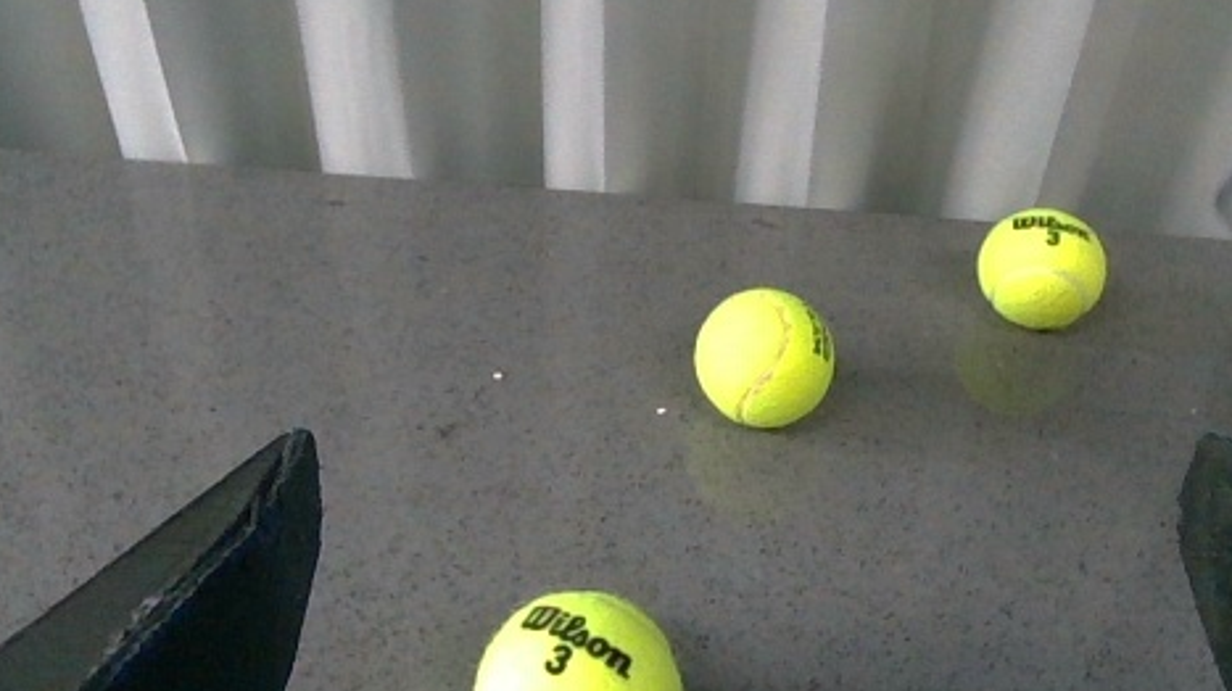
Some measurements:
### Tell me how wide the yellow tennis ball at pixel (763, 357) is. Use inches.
2.6

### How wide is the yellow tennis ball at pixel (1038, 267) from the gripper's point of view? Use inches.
2.7

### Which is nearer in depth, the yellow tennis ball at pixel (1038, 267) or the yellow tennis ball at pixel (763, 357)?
yellow tennis ball at pixel (763, 357)

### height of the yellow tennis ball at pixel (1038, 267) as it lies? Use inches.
2.5

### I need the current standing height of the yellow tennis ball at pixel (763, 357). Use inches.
2.4

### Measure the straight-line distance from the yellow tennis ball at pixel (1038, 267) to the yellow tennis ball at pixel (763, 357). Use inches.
7.2

